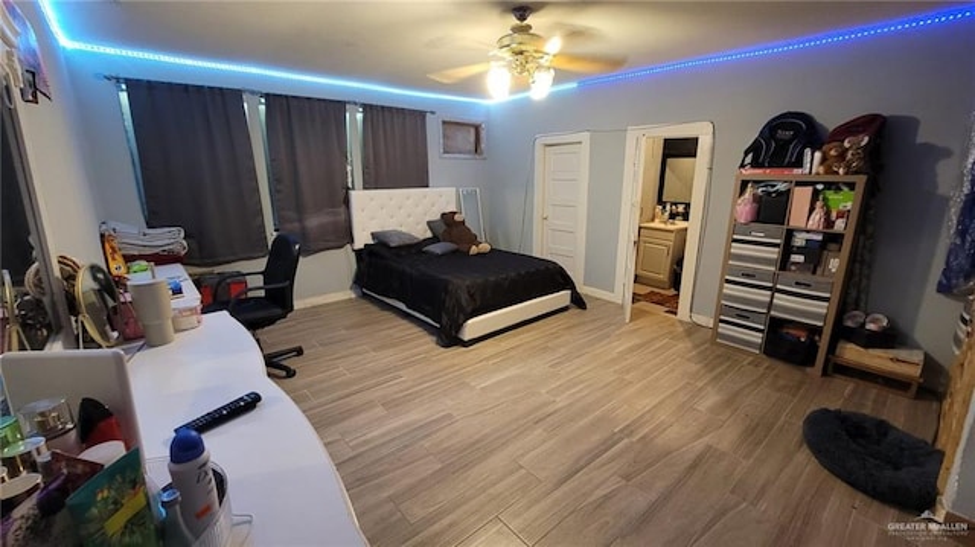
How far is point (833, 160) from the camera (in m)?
2.73
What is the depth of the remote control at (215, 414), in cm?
109.6
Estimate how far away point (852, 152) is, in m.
2.63
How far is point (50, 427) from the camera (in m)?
0.72
